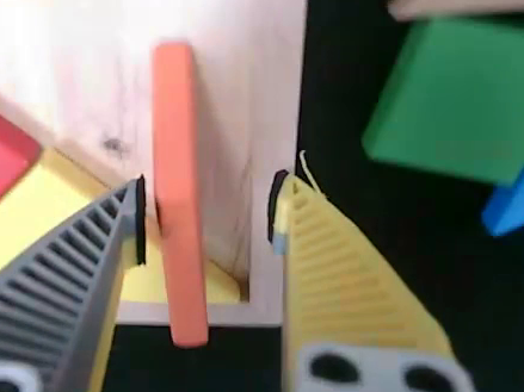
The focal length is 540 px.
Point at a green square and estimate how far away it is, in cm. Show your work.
Position in the image: (478, 88)
Edges: (454, 174), (485, 20)
Span in pixels = √((485 - 454)² + (174 - 20)²) = 157 px
Actual span ≈ 3.9 cm
Depth = focal length × actual span / span in pixels = 540 × 3.9 / 157 = 13.4 cm
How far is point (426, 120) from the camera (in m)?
0.132
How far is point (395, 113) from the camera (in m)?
0.133
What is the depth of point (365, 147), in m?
0.143
